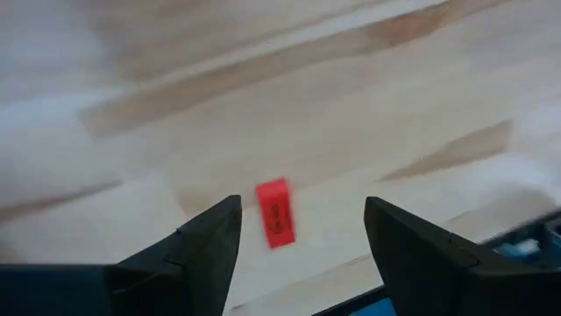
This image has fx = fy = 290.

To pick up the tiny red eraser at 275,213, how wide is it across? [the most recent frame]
Roughly 2.0 centimetres.
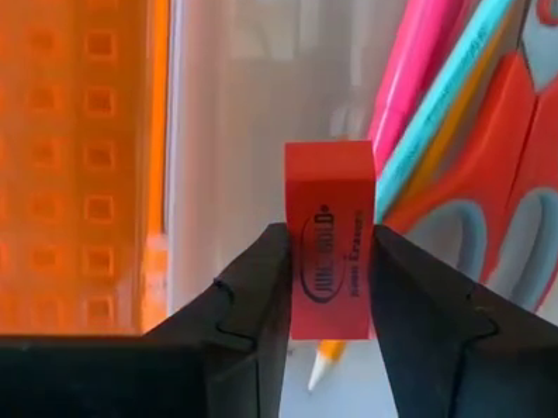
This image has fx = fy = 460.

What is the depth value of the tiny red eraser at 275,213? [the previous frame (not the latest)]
Approximately 19.2 centimetres.
